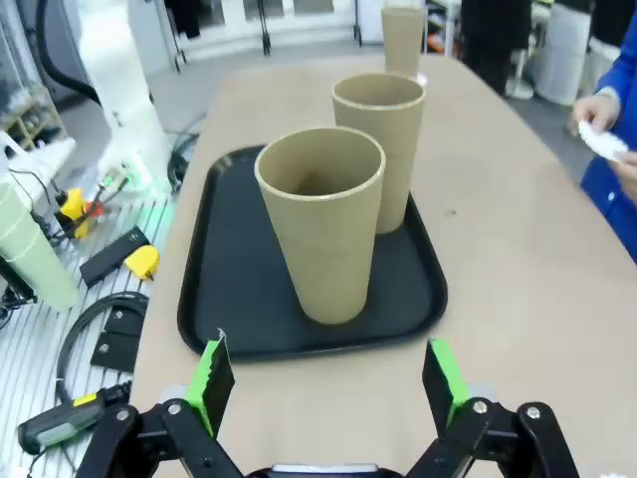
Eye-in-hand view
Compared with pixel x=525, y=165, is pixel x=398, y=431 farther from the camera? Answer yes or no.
No
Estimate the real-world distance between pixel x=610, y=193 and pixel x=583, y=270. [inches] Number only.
11.2
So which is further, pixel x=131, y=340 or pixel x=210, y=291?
pixel x=131, y=340
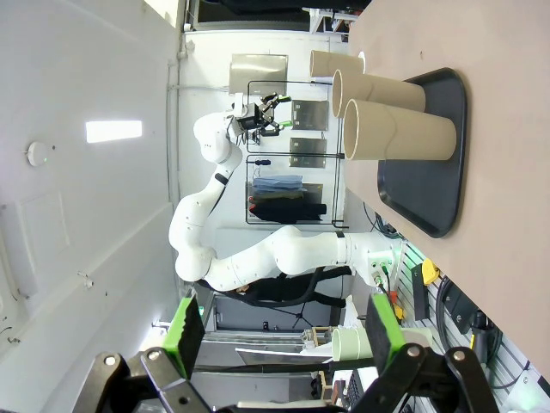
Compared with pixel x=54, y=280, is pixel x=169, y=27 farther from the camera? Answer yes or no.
Yes
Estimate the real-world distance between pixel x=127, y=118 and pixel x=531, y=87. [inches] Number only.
137.2
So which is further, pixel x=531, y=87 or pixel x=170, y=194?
pixel x=170, y=194
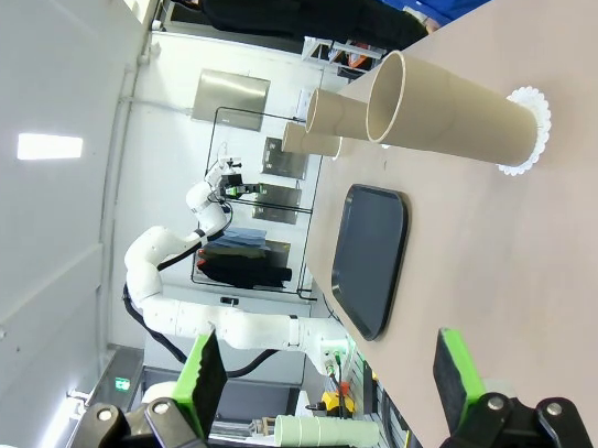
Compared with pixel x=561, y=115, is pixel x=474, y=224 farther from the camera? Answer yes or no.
Yes
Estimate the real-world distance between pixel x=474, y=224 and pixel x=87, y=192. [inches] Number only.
164.7
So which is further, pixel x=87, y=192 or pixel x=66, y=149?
pixel x=87, y=192
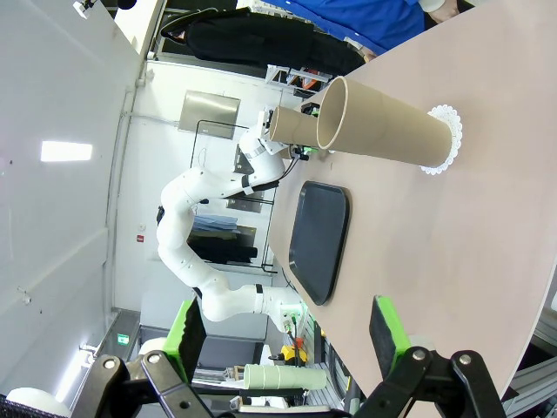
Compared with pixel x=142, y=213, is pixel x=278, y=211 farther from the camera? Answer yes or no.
No
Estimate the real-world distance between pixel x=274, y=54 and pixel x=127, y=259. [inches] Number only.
156.6
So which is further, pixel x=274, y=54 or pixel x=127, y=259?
pixel x=127, y=259
